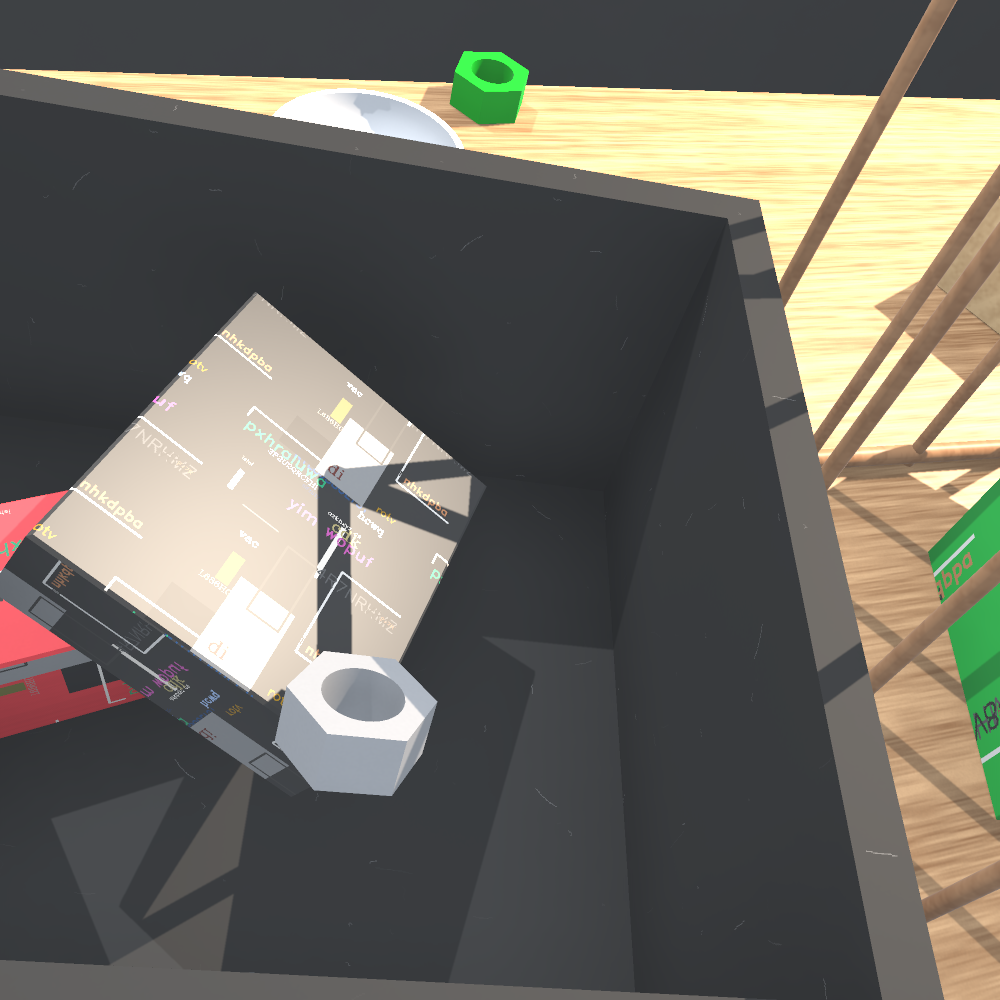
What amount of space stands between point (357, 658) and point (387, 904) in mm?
85

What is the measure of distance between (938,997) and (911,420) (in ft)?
0.96

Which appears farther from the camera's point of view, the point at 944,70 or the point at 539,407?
the point at 944,70

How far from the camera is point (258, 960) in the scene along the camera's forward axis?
0.779 ft

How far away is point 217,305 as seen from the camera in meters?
0.28

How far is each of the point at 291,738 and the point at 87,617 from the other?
0.162 ft

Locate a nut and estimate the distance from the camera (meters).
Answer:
(349, 742), 0.180 meters

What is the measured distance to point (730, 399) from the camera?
0.767ft

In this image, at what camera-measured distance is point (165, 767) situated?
0.26 metres

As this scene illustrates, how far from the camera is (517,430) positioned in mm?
318

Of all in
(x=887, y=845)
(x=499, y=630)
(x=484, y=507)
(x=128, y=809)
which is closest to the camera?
(x=887, y=845)

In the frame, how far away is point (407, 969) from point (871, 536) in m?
0.22

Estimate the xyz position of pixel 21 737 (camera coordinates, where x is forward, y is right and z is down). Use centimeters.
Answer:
(25.8, -12.4, 6.2)

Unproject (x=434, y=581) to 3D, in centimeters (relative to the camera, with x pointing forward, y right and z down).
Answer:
(24.2, -1.6, 2.0)

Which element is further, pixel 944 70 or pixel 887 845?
pixel 944 70

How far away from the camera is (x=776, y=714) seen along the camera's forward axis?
18.9 centimetres

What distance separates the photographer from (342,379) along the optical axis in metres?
0.25

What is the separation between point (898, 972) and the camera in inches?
5.78
